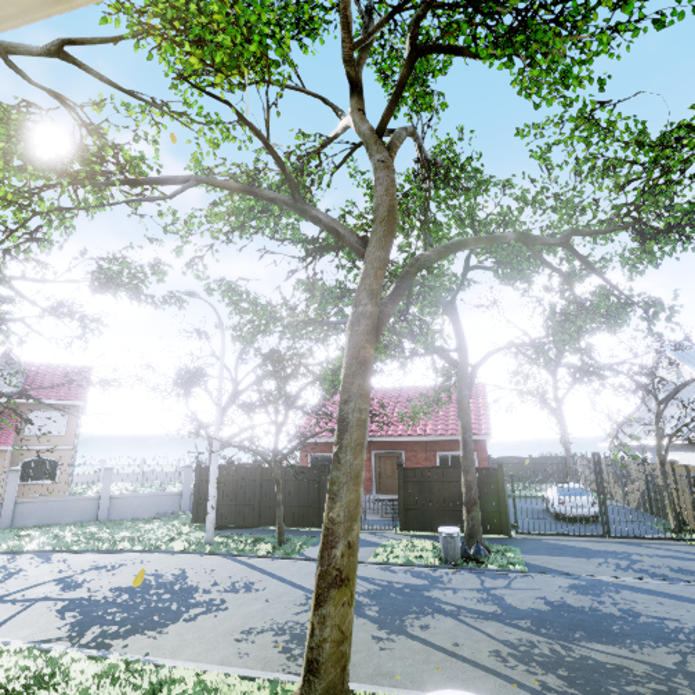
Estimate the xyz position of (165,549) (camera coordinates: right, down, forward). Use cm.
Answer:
(-618, 684, 1540)

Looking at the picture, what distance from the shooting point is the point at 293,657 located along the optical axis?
739cm

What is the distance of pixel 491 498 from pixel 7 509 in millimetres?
20508

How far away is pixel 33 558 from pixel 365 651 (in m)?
12.4

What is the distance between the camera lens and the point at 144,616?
9.26 metres

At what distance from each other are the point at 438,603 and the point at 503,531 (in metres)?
7.43

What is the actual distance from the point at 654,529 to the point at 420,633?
1349 cm

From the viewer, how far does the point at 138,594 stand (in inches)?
420

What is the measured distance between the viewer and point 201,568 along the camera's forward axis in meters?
13.0

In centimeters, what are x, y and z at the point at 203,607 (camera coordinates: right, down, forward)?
(-308, 558, 976)

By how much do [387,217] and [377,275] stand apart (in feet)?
3.45

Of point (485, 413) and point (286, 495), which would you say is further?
point (485, 413)

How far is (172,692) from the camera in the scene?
6230 mm

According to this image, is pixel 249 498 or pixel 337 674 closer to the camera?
pixel 337 674

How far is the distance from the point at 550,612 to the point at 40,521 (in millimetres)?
21330

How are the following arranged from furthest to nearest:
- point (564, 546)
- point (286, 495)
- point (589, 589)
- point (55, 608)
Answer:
point (286, 495)
point (564, 546)
point (589, 589)
point (55, 608)

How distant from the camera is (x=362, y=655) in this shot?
24.2 ft

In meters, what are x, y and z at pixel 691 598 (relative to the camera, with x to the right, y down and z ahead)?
(7.65, 5.57, 9.78)

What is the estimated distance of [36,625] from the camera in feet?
29.3

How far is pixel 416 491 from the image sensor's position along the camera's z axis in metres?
17.3

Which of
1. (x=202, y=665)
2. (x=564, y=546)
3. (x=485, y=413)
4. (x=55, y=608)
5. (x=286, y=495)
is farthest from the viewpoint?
(x=485, y=413)

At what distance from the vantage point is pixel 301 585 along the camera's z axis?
11.2 meters

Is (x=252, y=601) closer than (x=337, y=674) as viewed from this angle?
No
